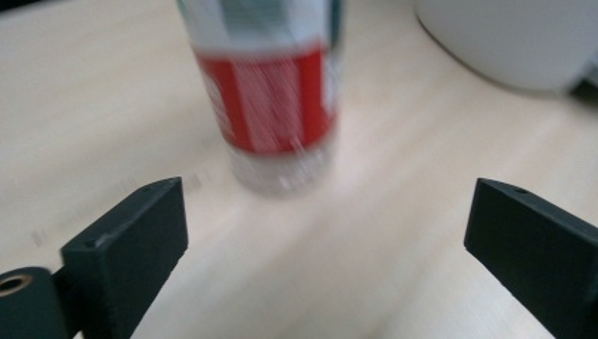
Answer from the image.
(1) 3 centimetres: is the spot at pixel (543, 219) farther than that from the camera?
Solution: yes
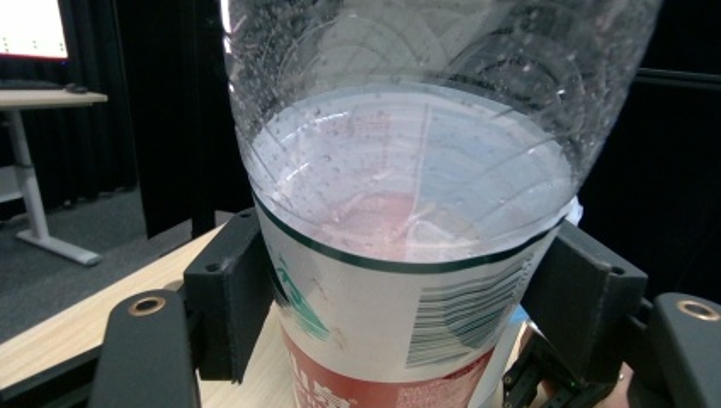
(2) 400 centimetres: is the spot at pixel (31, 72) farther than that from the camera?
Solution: no
